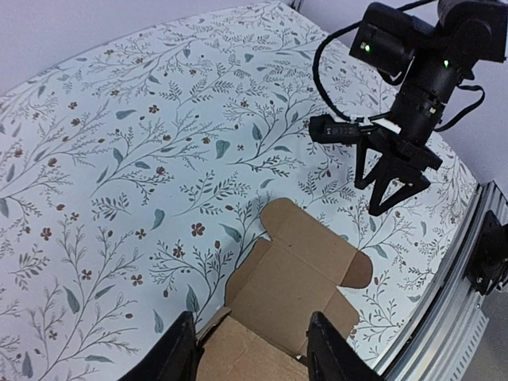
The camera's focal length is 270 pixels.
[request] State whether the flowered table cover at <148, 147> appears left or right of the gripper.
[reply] left
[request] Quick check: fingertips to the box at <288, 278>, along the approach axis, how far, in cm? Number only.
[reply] 17.0
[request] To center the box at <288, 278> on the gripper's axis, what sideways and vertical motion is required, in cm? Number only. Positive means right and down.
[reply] 4.2, 14.0
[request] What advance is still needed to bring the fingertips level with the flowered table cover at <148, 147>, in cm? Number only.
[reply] 27.9
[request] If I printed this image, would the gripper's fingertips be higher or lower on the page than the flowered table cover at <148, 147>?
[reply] lower
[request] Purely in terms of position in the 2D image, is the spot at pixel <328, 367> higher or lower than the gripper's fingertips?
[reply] lower
